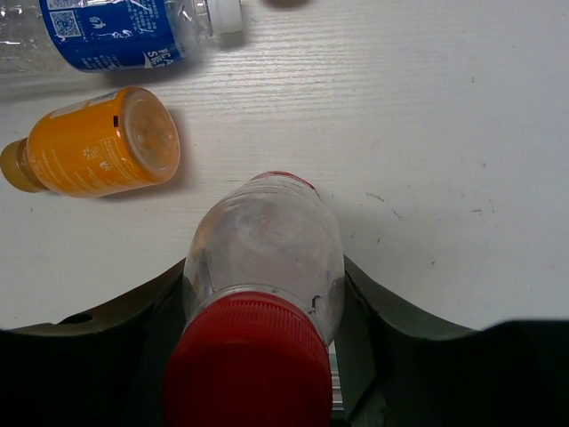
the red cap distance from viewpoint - 0.077 m
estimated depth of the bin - Not visible
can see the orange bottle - 1
